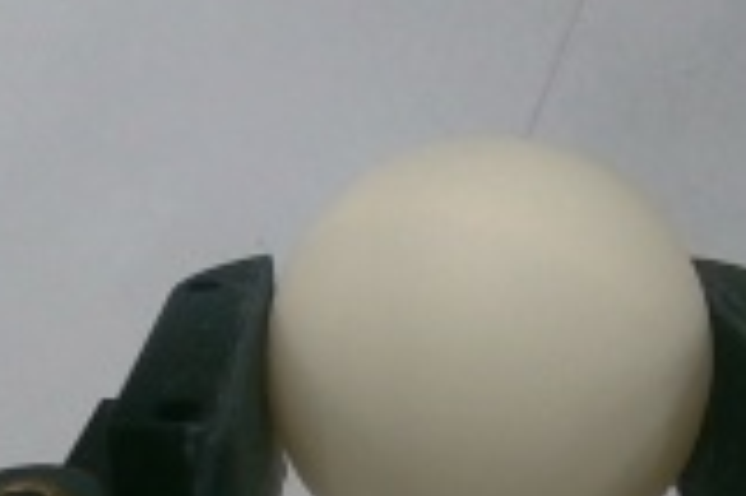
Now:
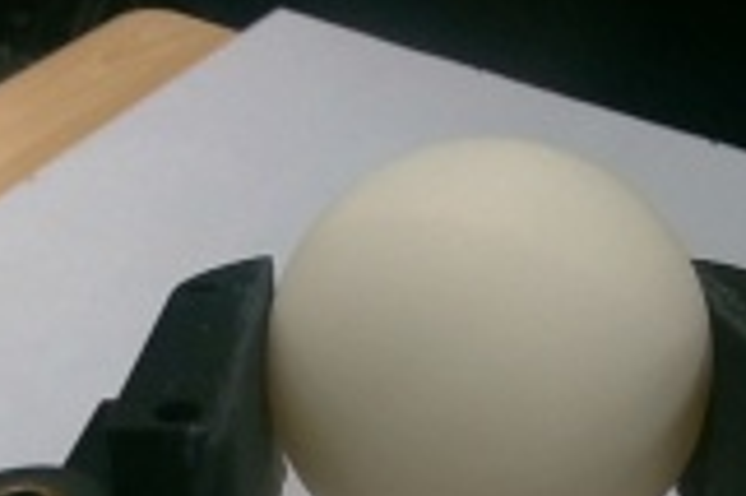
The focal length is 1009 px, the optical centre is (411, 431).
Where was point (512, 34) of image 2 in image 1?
out of view
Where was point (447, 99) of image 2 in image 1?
out of view
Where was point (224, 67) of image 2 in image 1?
out of view
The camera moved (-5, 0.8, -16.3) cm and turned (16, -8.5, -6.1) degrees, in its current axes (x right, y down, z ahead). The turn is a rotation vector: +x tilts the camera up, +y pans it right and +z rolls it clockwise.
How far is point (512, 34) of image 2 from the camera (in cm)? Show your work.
Match in image 1: out of view, so can't triangulate
Estimated depth ≈ 122.1 cm
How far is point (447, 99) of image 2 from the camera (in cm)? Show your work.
Match in image 1: out of view, so can't triangulate
Estimated depth ≈ 50.3 cm
